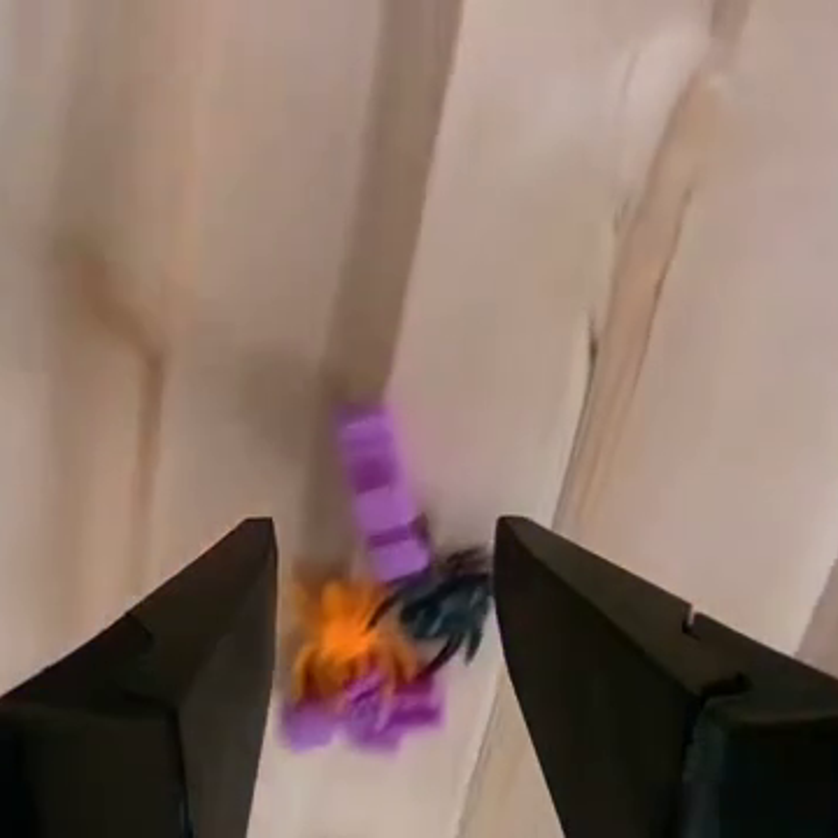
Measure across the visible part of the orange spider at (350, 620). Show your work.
True span: about 1.9 cm
Opposite edges: (348, 581), (354, 681)
Span in pixels = sqrt((354 - 348)^2 + (681 - 581)^2) = 100 px
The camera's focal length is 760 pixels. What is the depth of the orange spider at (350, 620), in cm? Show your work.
Distance = focal length * true span / span in pixels = 760 * 1.9 / 100 = 14.4 cm
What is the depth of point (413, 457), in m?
0.141
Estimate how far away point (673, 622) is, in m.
0.072
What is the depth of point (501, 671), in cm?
15.1
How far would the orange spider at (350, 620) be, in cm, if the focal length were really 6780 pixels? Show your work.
Distance = focal length * true span / span in pixels = 6780 * 1.9 / 100 = 128.8 cm
